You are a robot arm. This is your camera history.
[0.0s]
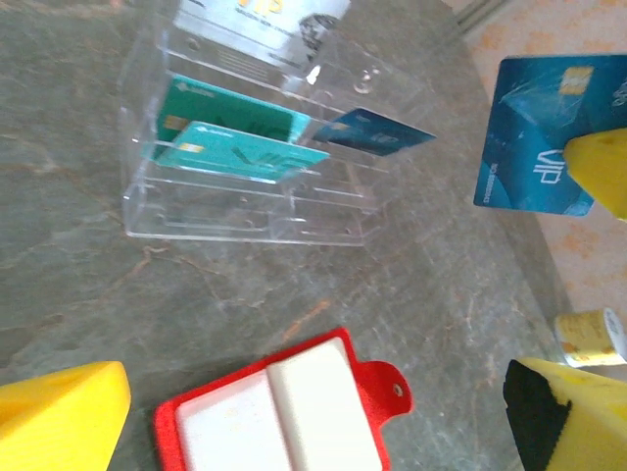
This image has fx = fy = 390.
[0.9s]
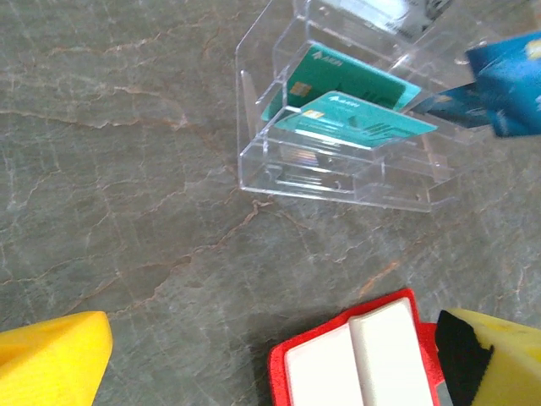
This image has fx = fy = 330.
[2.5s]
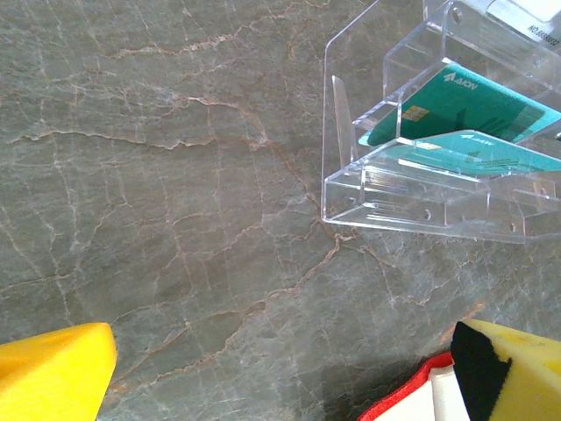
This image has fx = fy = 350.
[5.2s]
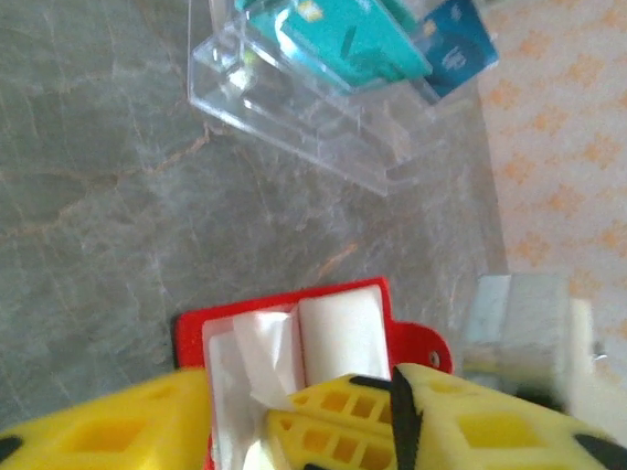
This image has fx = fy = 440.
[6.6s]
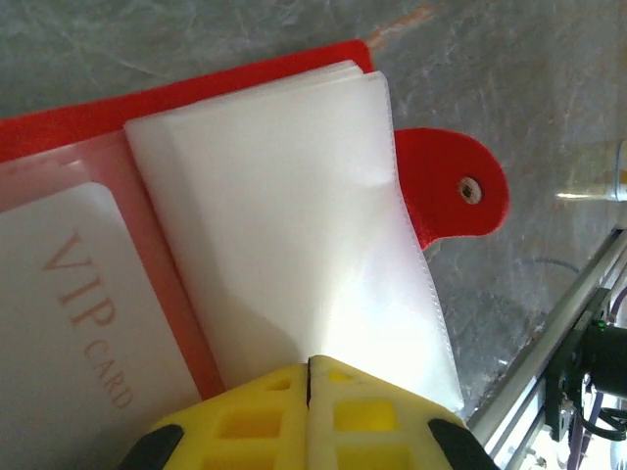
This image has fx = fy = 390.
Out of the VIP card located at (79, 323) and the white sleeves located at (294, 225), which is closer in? VIP card
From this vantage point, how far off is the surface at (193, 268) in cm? 7
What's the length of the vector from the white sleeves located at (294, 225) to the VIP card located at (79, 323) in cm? 4
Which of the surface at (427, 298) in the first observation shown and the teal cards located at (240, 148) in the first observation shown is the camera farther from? surface at (427, 298) in the first observation shown
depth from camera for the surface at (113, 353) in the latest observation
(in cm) 7
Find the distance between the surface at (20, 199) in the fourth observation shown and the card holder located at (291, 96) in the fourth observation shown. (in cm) 16
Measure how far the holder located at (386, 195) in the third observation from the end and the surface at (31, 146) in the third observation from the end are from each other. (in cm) 18
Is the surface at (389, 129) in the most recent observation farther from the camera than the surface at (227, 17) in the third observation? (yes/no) no
